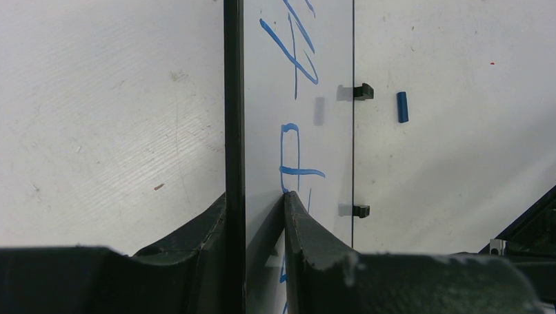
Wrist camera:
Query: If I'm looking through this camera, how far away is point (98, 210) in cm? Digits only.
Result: 32.5
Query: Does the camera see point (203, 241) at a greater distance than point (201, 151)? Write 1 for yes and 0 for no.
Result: 0
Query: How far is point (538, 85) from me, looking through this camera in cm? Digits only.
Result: 47.1
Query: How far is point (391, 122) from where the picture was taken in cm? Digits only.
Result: 41.1
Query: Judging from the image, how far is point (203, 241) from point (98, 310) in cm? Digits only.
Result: 4.8
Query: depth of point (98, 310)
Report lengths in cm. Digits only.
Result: 3.4
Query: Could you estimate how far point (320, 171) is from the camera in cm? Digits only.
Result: 21.8
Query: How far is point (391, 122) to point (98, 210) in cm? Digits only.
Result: 38.1
